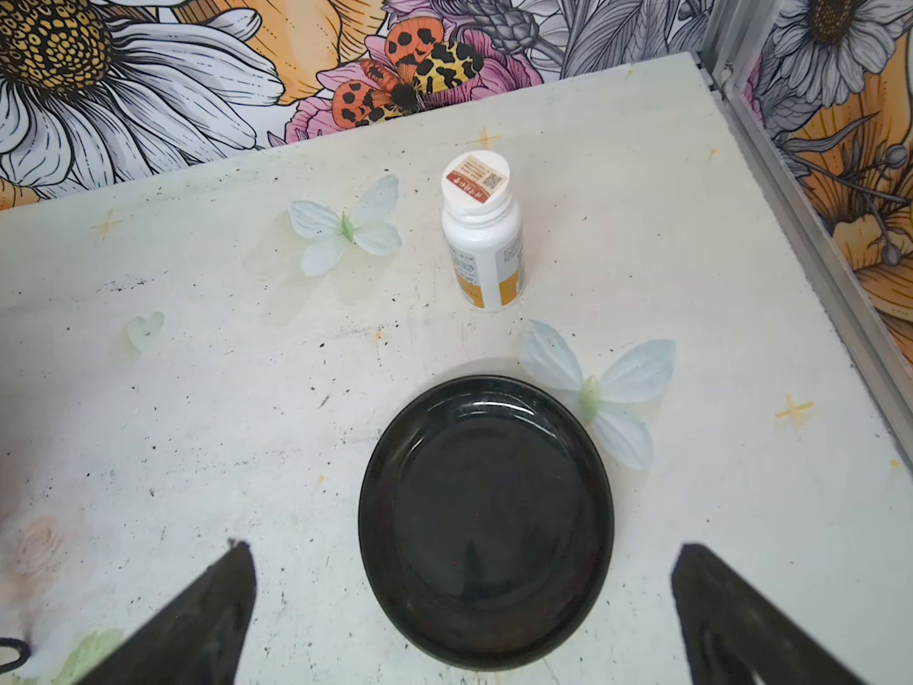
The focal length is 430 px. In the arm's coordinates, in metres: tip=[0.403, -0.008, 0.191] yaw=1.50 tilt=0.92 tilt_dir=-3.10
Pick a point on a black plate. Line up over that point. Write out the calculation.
Black plate: at (484, 516)
Where the gripper would land: (507, 552)
Gap right in the picture ≈ -0.013 m
Gap up in the picture ≈ 0.018 m
Picture right, in the arm's axes = (cos(yaw), sin(yaw)) = (cos(1.50), sin(1.50)) = (0.071, 0.997)
Picture up, in the arm's axes = (-sin(yaw), cos(yaw)) = (-0.997, 0.071)
Move = gap right × picture right + gap up × picture up = -0.013 × (0.071, 0.997) + 0.018 × (-0.997, 0.071) = (-0.019, -0.012) m
Target = tip + move = (0.403, -0.008) + (-0.019, -0.012) = (0.384, -0.020) m
Length of the move = √((-0.019)² + (-0.012)²) = 0.022 m
Already lined up (within 0.02 m)? 0.022 ≥ 0.02, so no
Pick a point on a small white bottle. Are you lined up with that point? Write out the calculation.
Small white bottle: at (482, 237)
Where the gripper would land: (507, 552)
Gap right in the picture ≈ -0.001 m
Gap up in the picture ≈ 0.155 m
Picture right, in the arm's axes = (cos(yaw), sin(yaw)) = (cos(1.50), sin(1.50)) = (0.071, 0.997)
Picture up, in the arm's axes = (-sin(yaw), cos(yaw)) = (-0.997, 0.071)
Move = gap right × picture right + gap up × picture up = -0.001 × (0.071, 0.997) + 0.155 × (-0.997, 0.071) = (-0.155, 0.010) m
Target = tip + move = (0.403, -0.008) + (-0.155, 0.010) = (0.248, 0.002) m
Length of the move = √((-0.155)² + 0.010²) = 0.155 m
Lined up (within 0.02 m)? 0.155 ≥ 0.02, so no
